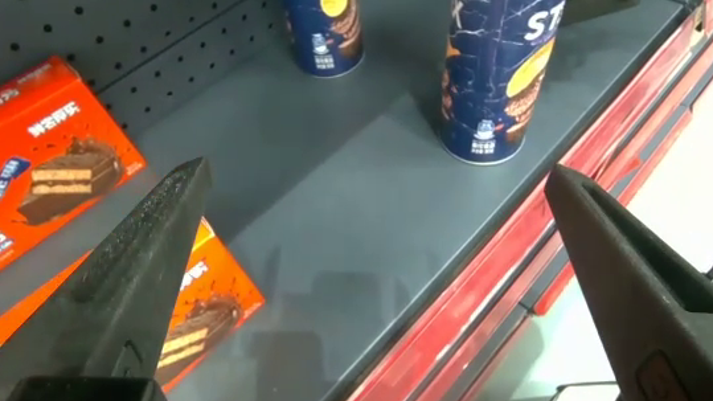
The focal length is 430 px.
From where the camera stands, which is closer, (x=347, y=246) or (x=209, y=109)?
(x=347, y=246)

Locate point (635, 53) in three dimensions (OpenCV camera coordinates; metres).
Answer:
(0.256, -0.135, 0.404)

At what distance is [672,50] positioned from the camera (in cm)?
41.4

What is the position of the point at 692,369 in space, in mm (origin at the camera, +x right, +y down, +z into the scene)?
(57, 29, 75)

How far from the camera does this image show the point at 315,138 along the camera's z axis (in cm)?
37.3

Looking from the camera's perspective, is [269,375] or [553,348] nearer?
[269,375]

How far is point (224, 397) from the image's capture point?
26.2cm

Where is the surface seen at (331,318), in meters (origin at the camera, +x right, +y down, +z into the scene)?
(-0.016, 0.077, 0.284)

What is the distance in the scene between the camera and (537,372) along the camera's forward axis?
108.0cm

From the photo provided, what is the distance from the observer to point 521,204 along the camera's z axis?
0.323 m

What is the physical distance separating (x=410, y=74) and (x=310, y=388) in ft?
0.938

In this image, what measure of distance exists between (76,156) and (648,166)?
4.674 ft

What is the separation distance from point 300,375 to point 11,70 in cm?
29.3

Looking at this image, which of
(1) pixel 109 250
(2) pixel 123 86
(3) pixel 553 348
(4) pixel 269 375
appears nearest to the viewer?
(1) pixel 109 250

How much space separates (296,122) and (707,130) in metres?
1.521

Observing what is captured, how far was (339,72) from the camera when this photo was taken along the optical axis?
1.340ft

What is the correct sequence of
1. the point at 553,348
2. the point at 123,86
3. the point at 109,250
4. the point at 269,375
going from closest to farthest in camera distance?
the point at 109,250
the point at 269,375
the point at 123,86
the point at 553,348

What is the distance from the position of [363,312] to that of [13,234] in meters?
0.274

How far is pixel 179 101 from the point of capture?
16.09 inches

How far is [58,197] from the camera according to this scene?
33.3 centimetres

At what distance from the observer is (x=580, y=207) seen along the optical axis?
0.110 metres

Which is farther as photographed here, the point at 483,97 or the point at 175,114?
the point at 175,114

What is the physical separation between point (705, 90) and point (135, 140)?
172.9 cm
